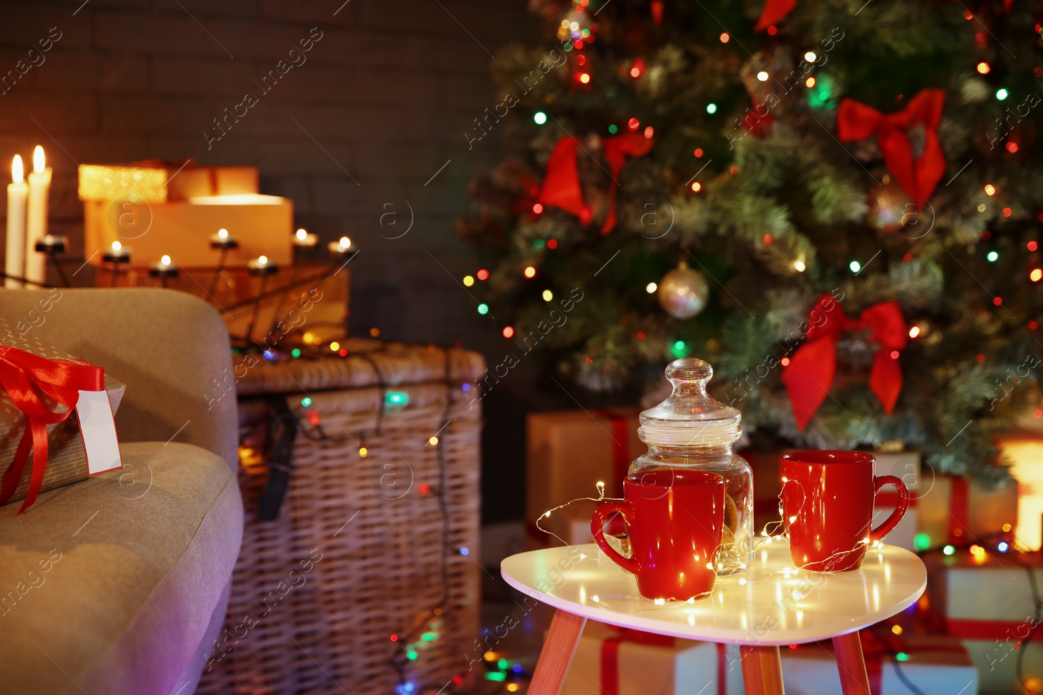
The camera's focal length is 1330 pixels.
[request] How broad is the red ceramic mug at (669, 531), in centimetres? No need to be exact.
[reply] 10
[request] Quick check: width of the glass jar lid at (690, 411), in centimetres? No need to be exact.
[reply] 8
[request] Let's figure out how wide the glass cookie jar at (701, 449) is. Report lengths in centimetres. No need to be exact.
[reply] 10
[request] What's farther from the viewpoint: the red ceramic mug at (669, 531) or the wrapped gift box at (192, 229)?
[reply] wrapped gift box
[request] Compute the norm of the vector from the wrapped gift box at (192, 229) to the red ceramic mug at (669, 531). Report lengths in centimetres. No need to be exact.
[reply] 90
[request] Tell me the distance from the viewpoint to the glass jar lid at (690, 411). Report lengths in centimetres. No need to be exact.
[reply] 113
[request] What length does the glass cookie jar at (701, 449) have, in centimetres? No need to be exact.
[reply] 18
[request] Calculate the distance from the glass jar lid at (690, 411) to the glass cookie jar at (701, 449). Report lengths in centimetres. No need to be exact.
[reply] 3
